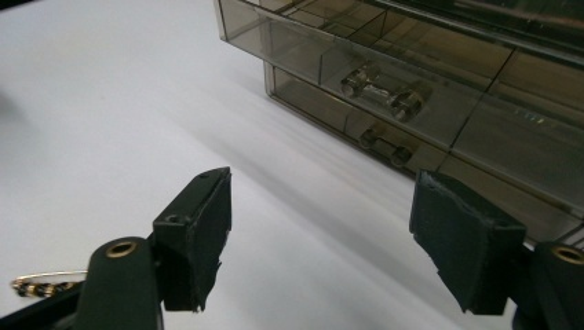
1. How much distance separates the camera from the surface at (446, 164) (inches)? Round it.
7 inches
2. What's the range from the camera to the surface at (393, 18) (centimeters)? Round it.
16 centimeters
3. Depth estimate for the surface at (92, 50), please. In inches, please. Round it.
13 inches
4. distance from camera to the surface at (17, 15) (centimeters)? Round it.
38 centimeters
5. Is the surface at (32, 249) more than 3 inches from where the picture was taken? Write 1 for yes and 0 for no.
1
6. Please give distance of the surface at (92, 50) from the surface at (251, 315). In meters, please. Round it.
0.33 meters
